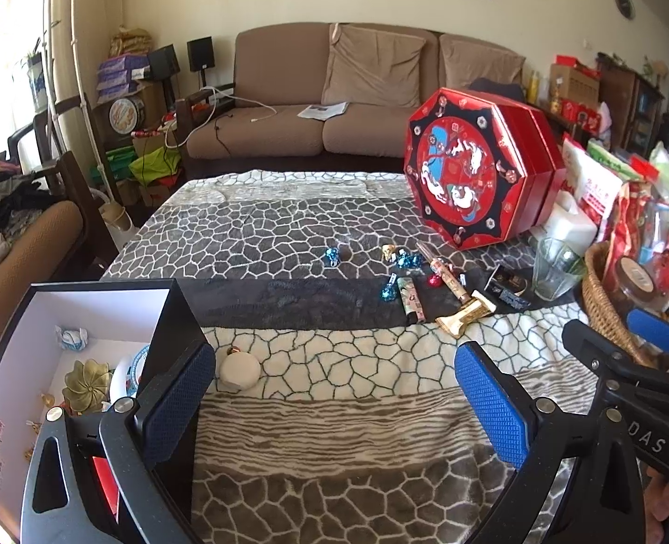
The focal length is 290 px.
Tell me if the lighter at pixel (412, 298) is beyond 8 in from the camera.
yes
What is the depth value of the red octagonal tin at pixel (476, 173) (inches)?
Looking through the camera, the red octagonal tin at pixel (476, 173) is about 14.5 in away.
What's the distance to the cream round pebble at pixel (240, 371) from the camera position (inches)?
The cream round pebble at pixel (240, 371) sits 11.6 in from the camera.
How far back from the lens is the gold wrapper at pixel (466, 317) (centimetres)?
From where the picture was taken, the gold wrapper at pixel (466, 317) is about 34.5 cm away.
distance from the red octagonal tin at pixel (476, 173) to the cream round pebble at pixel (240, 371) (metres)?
From the red octagonal tin at pixel (476, 173) to the cream round pebble at pixel (240, 371) it is 0.409 m.
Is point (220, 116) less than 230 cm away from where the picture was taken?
yes
